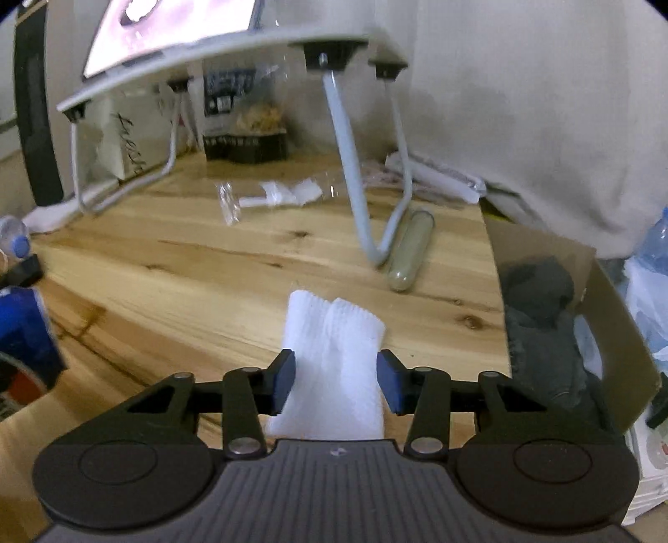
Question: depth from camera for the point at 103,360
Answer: In this image, the depth of the point at 103,360 is roughly 18.4 centimetres.

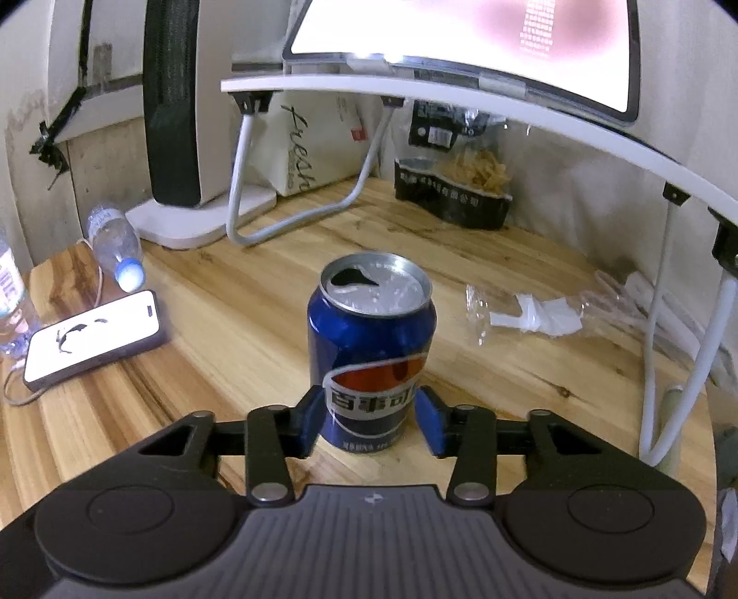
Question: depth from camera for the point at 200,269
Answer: In this image, the depth of the point at 200,269 is roughly 35.8 centimetres.

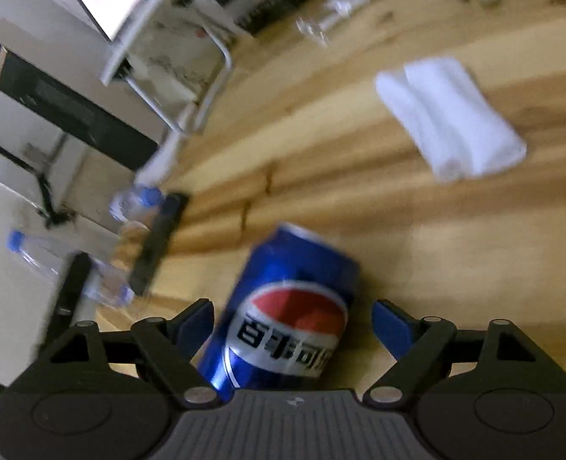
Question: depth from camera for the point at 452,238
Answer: In this image, the depth of the point at 452,238 is roughly 15.2 centimetres.

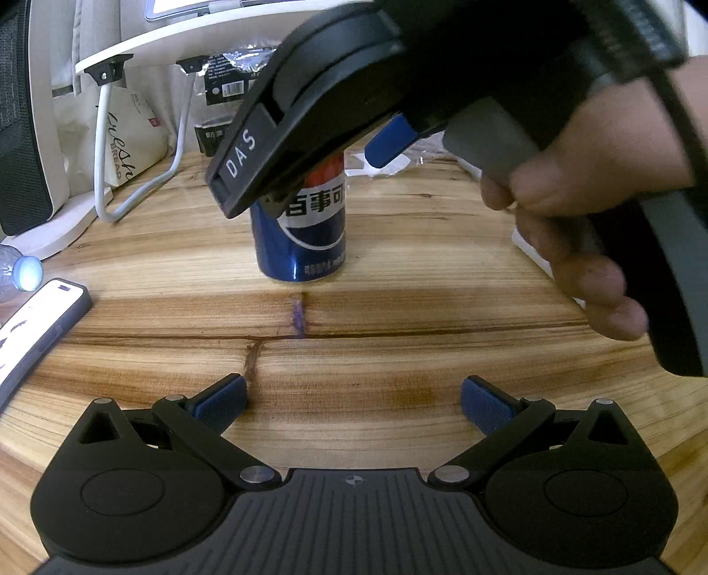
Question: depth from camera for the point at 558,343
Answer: In this image, the depth of the point at 558,343 is roughly 17.8 centimetres.

